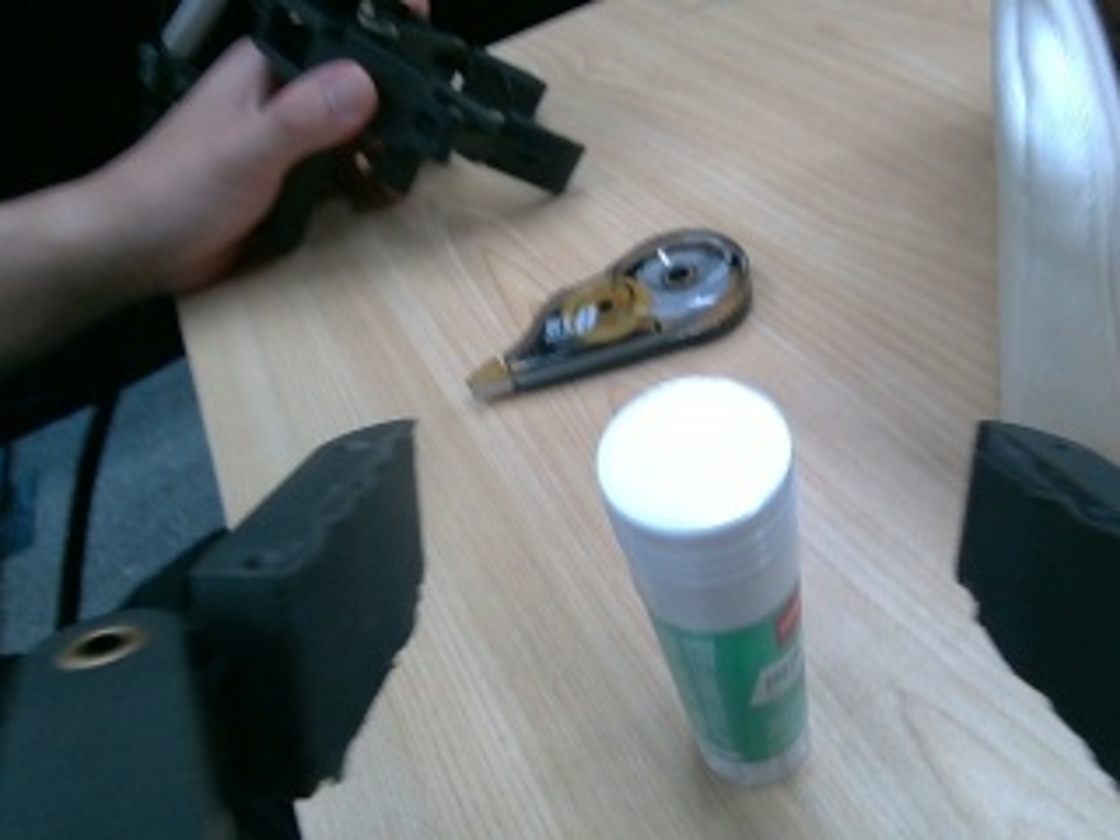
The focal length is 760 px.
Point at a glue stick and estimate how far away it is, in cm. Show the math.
Pixel: (694, 446)
Endpoints: (639, 587), (796, 575)
Apparent size = √((796 − 639)² + (587 − 575)²) = 157 px
Real size ≈ 2.2 cm
Distance from the camera = focal length × real size / apparent size = 760 × 2.2 / 157 = 10.6 cm
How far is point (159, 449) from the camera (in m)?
1.28
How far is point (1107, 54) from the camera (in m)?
0.14
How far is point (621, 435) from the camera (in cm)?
10.2
